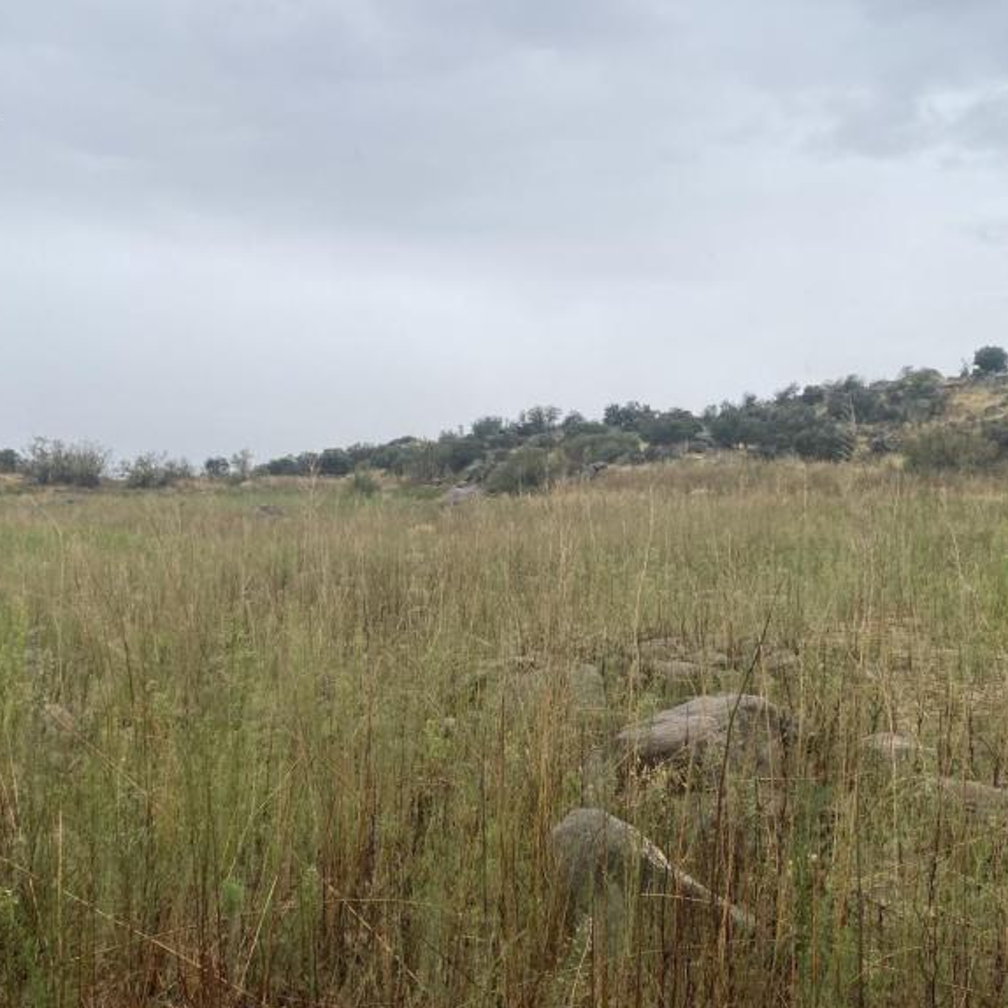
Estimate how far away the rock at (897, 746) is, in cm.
403.1
